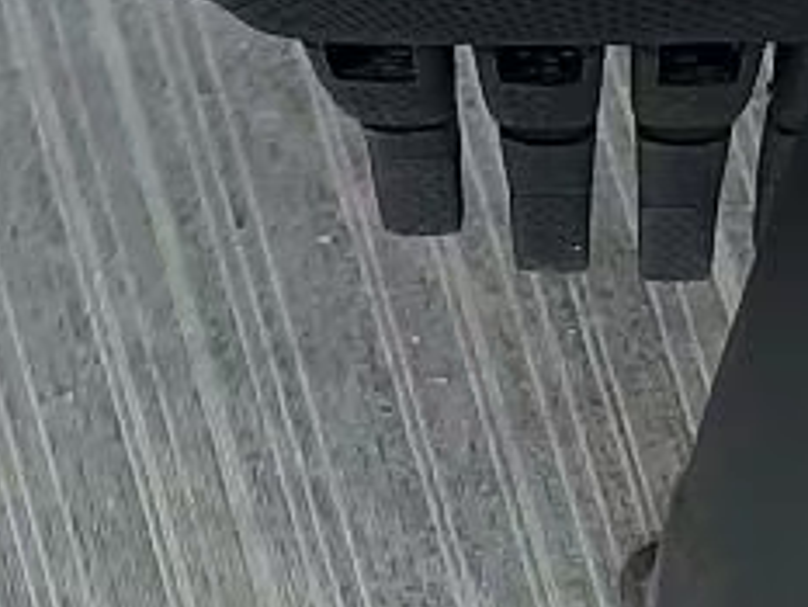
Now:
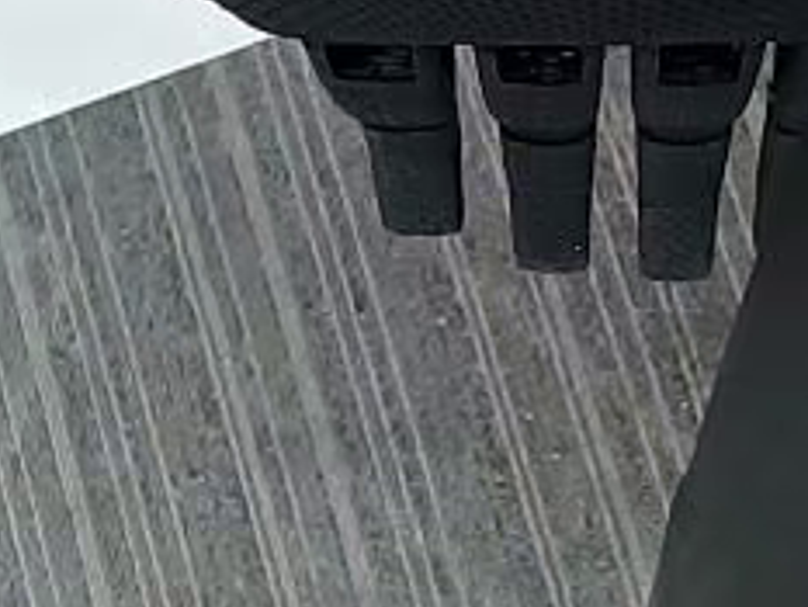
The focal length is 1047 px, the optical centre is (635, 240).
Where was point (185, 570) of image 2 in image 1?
[53, 489]
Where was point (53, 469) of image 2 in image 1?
out of view
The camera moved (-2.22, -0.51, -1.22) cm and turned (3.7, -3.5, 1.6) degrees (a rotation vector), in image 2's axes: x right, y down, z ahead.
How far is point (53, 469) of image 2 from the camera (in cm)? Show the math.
In image 1: out of view, so can't triangulate
Depth by eye ≈ 59.9 cm
